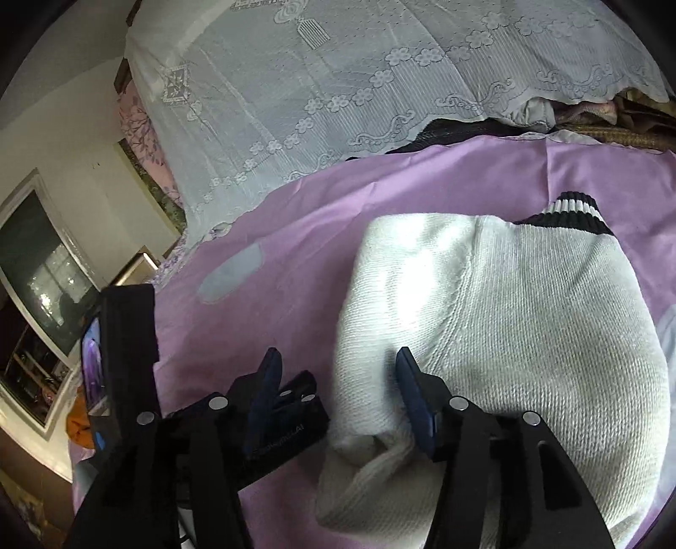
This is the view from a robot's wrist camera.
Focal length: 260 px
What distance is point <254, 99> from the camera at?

Roughly 51.2 cm.

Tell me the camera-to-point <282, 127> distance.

Roughly 55.6 cm.

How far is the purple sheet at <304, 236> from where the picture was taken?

Roughly 35.7 cm.

